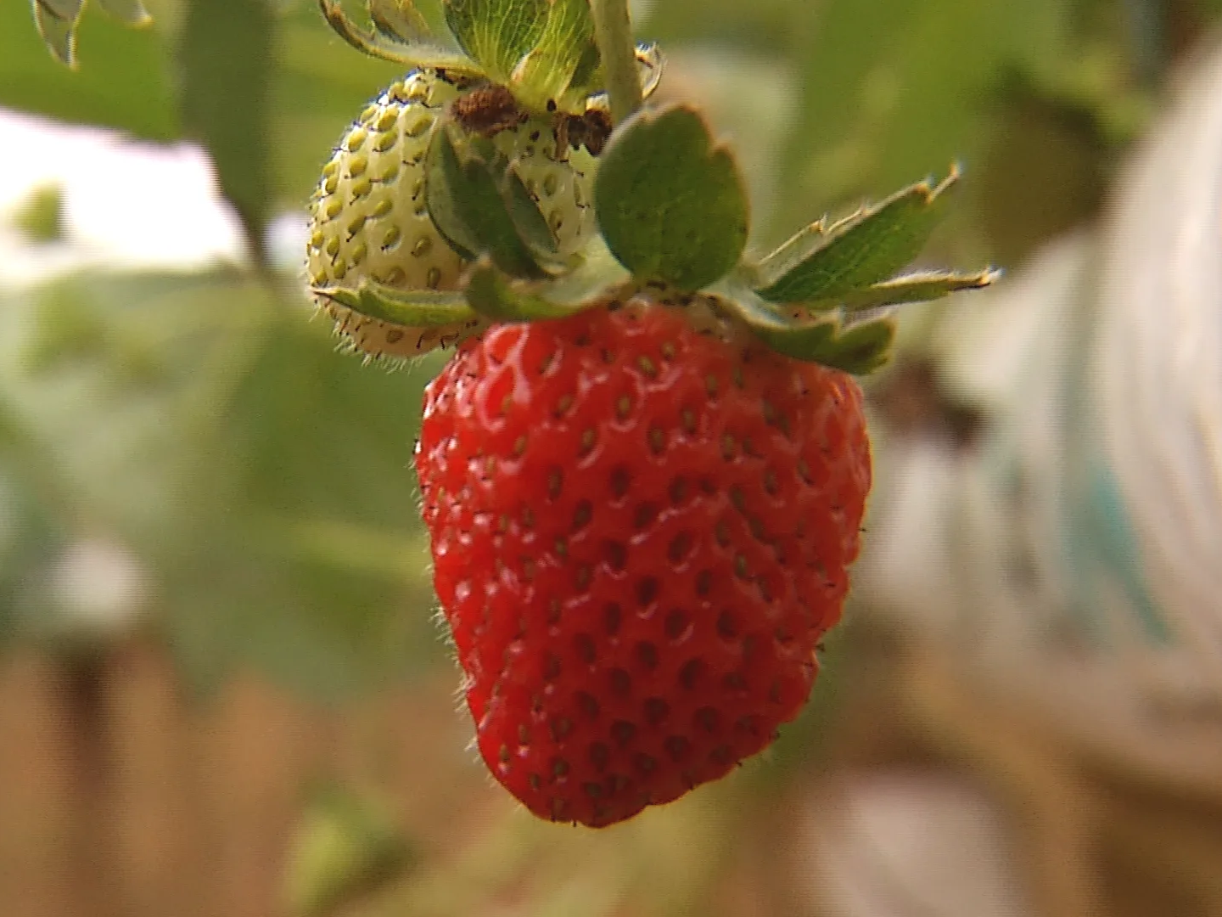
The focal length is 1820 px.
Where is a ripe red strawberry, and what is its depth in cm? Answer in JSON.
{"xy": [636, 548], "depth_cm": 11.3}
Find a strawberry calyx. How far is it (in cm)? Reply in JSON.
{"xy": [677, 249], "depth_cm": 11.0}
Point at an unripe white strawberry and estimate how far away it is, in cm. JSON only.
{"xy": [399, 214], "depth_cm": 11.9}
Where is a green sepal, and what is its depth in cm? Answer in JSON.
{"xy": [854, 247], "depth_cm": 11.0}
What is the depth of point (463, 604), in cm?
11.6
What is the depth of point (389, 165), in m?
0.120
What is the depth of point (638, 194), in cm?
10.6
